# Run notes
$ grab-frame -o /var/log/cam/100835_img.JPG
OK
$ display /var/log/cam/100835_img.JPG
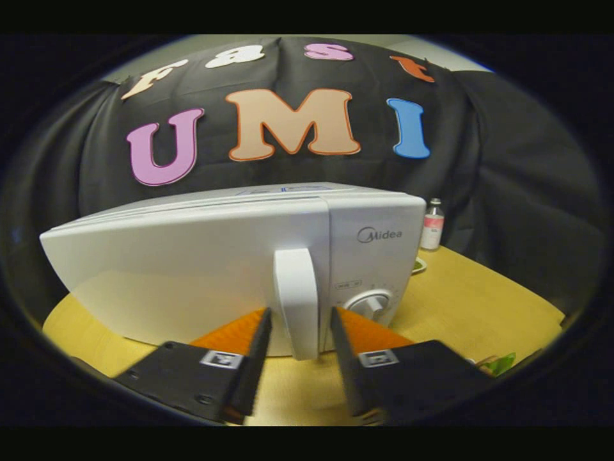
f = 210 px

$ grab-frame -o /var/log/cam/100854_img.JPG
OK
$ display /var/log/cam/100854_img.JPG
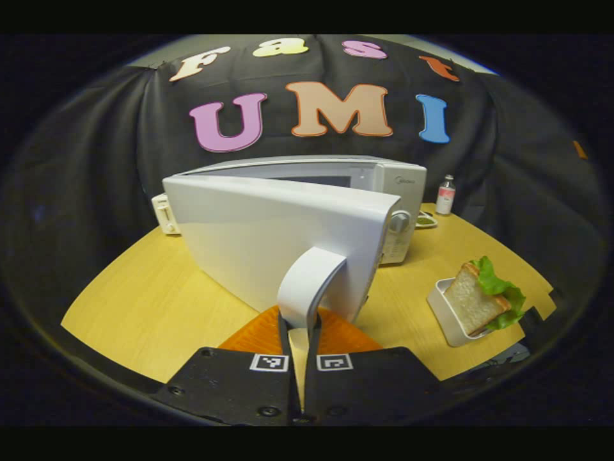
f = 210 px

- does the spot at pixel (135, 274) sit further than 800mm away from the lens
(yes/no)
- No.
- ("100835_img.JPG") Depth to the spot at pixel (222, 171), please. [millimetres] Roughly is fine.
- About 520mm.
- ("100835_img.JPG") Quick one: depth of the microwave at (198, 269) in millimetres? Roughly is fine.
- About 118mm.
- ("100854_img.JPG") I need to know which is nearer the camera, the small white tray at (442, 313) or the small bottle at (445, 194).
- The small white tray.
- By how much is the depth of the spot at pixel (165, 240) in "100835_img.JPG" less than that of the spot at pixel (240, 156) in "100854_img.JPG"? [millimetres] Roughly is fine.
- 564mm.
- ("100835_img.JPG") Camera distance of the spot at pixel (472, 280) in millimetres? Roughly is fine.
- About 339mm.
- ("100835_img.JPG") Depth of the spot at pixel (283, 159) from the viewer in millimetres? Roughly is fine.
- About 541mm.
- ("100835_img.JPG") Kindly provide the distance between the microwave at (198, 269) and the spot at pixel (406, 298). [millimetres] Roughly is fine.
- About 347mm.
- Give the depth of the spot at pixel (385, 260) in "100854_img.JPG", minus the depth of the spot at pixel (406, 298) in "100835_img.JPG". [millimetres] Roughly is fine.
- 50mm.
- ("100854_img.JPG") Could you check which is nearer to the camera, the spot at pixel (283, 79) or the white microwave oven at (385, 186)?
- The white microwave oven at (385, 186).
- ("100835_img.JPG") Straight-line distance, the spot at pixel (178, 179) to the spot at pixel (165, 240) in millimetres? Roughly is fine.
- About 521mm.
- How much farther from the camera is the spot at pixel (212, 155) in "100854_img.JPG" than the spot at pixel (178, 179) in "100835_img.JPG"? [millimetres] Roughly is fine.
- 162mm.
